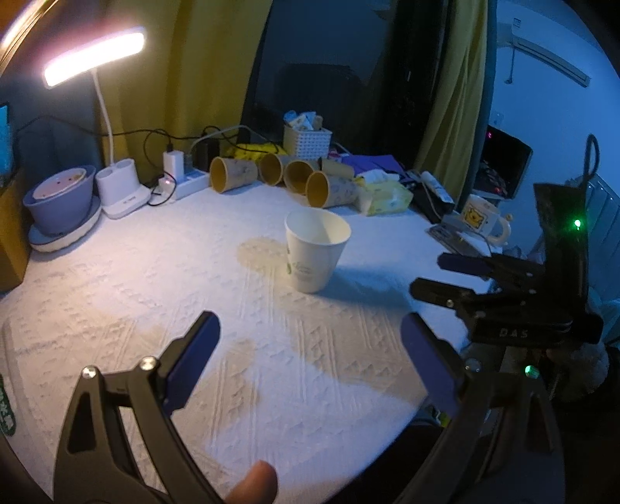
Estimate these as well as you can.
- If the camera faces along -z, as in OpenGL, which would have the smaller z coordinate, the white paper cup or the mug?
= the mug
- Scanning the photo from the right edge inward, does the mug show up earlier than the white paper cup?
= yes
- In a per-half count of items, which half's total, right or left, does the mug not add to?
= left
